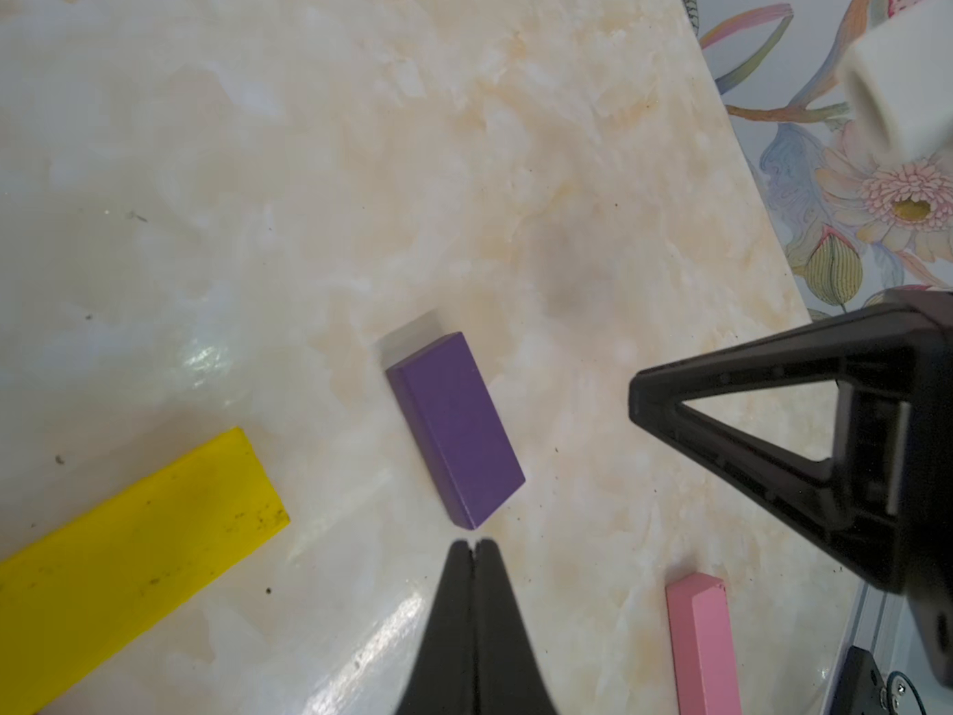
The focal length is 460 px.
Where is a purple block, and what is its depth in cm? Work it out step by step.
Location: (448, 408)
Edges: (422, 349), (494, 510)
Size in pixels = sqrt((494 - 422)**2 + (510 - 349)**2) = 176 px
Actual size ~ 6.1 cm
Depth = focal length * actual size / size in pixels = 460 * 6.1 / 176 = 15.9 cm
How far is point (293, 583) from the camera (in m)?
0.139
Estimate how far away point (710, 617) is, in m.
0.223
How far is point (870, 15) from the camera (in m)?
0.337
